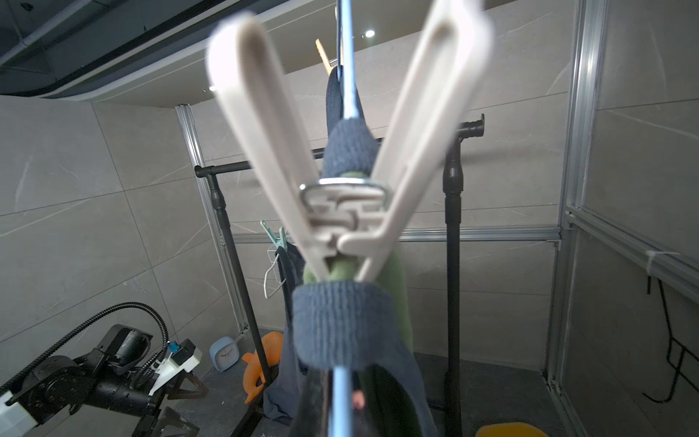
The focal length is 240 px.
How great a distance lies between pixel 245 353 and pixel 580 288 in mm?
1111

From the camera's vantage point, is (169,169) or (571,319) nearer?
(571,319)

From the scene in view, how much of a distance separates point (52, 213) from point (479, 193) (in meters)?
1.133

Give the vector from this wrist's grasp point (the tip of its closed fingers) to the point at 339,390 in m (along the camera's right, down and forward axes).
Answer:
(0.000, -0.011, -0.035)

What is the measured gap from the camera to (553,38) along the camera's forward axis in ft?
1.796

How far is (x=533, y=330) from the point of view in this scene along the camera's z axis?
2.469ft

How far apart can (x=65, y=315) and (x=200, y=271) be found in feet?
1.320

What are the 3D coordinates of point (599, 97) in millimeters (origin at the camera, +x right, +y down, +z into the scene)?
(561, -242, 523)

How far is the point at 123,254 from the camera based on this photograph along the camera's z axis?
761mm

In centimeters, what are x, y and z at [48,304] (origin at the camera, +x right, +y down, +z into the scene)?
(-72.3, 20.0, 61.1)

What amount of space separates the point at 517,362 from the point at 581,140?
640mm

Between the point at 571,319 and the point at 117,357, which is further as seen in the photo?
the point at 571,319

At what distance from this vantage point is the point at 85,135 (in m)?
0.685

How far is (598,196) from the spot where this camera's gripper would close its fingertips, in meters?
0.735

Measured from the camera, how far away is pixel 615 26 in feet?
1.550

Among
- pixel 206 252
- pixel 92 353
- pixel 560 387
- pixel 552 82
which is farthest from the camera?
pixel 206 252

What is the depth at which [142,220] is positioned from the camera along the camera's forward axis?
81.5cm

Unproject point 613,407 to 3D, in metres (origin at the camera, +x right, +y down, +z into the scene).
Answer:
(0.595, 0.376, 0.526)

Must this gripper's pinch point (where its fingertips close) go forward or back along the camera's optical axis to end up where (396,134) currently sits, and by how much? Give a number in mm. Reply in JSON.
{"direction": "back", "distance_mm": 39}

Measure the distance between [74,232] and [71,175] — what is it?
0.144 metres

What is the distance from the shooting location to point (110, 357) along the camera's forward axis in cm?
44.3

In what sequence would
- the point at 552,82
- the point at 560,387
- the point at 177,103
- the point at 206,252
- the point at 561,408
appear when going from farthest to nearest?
the point at 206,252, the point at 177,103, the point at 560,387, the point at 561,408, the point at 552,82

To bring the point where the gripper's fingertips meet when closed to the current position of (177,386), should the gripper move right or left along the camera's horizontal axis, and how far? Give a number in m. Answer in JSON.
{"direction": "left", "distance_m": 0.335}

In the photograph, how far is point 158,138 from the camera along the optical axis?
2.841 feet

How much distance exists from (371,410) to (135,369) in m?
0.605

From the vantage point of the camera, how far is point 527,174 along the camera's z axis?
64.2 centimetres

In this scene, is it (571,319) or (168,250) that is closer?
(571,319)
